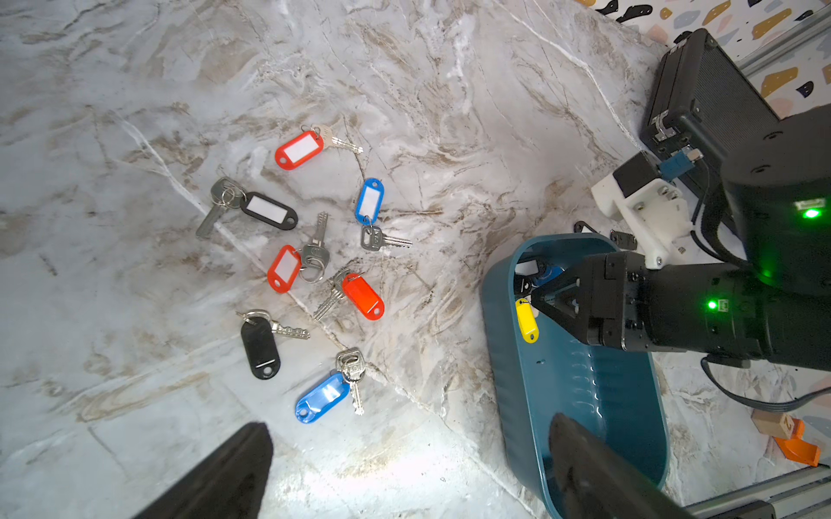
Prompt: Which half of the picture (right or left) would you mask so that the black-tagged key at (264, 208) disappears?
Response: left

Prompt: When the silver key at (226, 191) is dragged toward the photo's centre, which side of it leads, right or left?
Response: right

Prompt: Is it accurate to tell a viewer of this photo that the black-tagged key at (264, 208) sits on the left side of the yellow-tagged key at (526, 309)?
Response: yes

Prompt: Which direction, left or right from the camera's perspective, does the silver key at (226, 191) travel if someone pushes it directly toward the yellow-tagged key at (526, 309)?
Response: right

